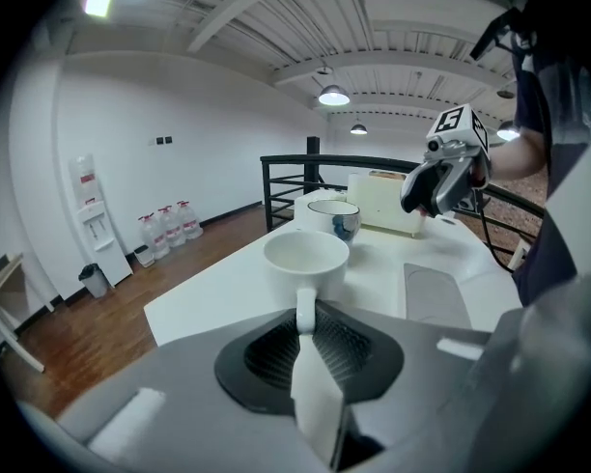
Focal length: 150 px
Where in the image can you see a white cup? (306, 252)
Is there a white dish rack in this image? No.
